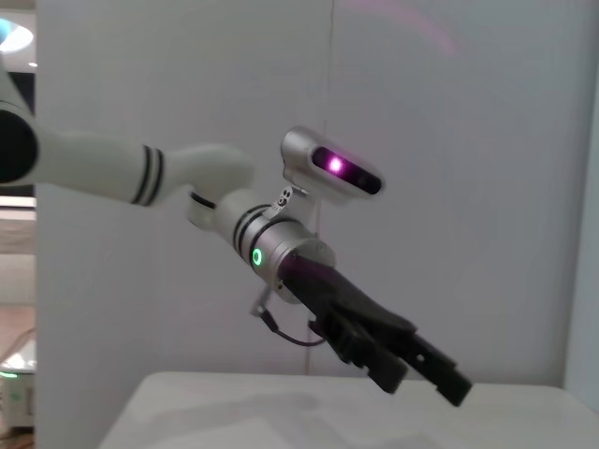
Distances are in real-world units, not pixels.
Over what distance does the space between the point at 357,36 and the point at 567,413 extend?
56.1 cm

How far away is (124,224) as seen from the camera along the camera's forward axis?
0.771 m

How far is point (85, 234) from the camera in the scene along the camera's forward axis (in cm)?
77.1

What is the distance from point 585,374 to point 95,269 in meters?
0.679

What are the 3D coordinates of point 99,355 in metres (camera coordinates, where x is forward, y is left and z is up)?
(0.797, 0.288, -0.180)

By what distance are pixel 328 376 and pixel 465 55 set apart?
48.2cm

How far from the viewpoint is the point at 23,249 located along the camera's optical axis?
4.656 m

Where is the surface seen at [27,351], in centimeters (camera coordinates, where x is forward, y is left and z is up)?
(228.1, 110.8, -49.6)

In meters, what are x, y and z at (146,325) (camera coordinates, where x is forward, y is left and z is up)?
(0.792, 0.222, -0.137)

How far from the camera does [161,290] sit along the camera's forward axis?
0.786 meters

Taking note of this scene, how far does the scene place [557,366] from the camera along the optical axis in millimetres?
834

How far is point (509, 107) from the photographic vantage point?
0.784 meters

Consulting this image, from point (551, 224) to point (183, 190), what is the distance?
51.8 cm

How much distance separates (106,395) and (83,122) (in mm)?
380

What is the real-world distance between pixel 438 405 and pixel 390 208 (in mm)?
268

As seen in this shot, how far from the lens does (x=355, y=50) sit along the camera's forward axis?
2.489ft

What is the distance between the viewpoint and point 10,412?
2.089m

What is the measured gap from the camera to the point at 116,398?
0.808 meters
